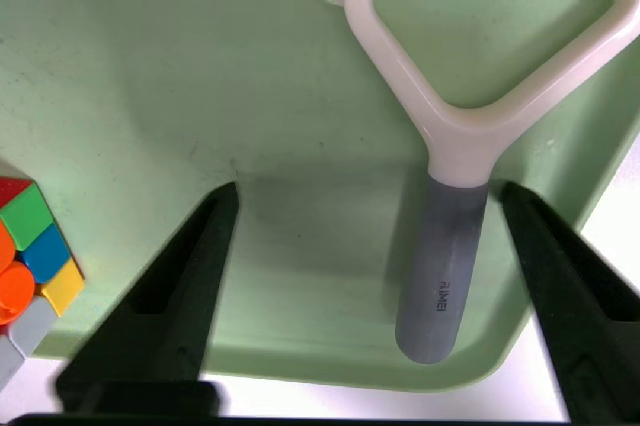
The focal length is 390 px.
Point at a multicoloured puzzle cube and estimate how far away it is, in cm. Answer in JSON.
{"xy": [16, 277], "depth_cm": 13.1}
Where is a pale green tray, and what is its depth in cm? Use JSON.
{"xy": [140, 101], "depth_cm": 11.5}
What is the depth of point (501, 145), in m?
0.102
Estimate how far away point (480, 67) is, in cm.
10.1
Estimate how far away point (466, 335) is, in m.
0.174
